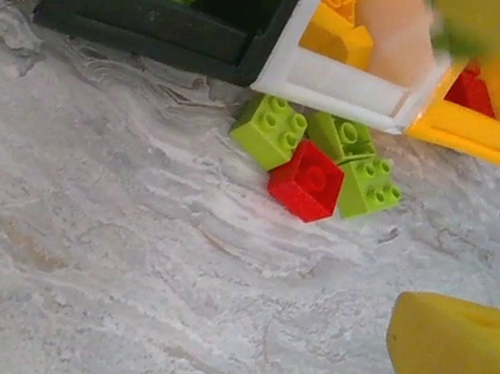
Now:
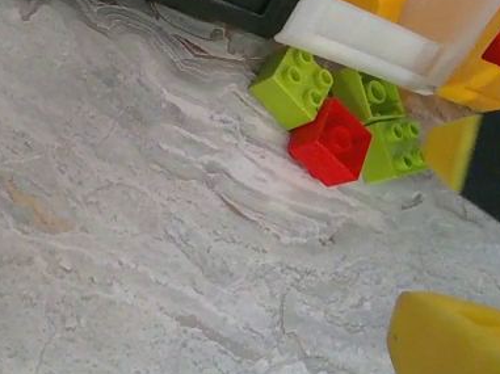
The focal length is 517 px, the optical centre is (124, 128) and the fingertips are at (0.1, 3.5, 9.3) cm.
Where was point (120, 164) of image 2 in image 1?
[109, 206]
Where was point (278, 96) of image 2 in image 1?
[256, 139]
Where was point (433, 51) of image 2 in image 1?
[399, 95]
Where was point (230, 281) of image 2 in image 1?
[215, 314]
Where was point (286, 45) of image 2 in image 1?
[262, 92]
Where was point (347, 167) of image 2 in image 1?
[321, 204]
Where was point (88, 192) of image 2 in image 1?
[81, 232]
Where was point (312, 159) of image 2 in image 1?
[289, 197]
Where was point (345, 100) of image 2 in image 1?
[319, 142]
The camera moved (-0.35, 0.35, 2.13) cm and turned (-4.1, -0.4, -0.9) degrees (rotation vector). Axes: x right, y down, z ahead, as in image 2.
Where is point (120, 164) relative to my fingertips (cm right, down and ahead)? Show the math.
Match in image 1: (109, 206)
Lens distortion: small
With the camera's turn undone = (109, 206) rotated by (4.1, 0.4, 0.9) degrees = (112, 168)
Disparity in x = 112 − 120 = -8 px, too small to triangulate
Estimated depth ≈ 21.9 cm
Right of the camera = (x − centre x) × depth ÷ focal length = (120 − 124) × 21.9 ÷ 517 = -0.2 cm
Down from the camera = (y − centre y) × depth ÷ focal length = (164 − 128) × 21.9 ÷ 517 = 1.5 cm
From the fingertips = (right, down, depth) − fingertips = (-0.2, 1.5, 21.9) − (0.1, 3.5, 9.3) = (-0.3, -2.0, 12.6) cm
Between the fingers? no
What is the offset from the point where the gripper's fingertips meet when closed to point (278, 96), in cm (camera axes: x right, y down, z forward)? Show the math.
Match in image 1: (256, 139)
Lens distortion: small
With the camera's turn undone = (256, 139) rotated by (4.1, 0.4, 0.9) degrees = (260, 104)
Disparity in x = 260 − 278 = -18 px
Pixels from centre = 260 − 124 = 136 px
Depth = (focal length × move right − pixels from centre × move ahead) ÷ disparity = (517 × (-0.35) − 136 × 2.13) ÷ (-18) = (-180.95 − 289.68) ÷ (-18) = -470.63 ÷ (-18) = 26.1 cm
Right of the camera = (x − centre x) × depth ÷ focal length = (278 − 124) × 26.1 ÷ 517 = 7.8 cm
Down from the camera = (y − centre y) × depth ÷ focal length = (96 − 128) × 26.1 ÷ 517 = -1.6 cm
From the fingertips = (right, down, depth) − fingertips = (7.8, -1.6, 26.1) − (0.1, 3.5, 9.3) = (7.7, -5.1, 16.8) cm
Between the fingers? no
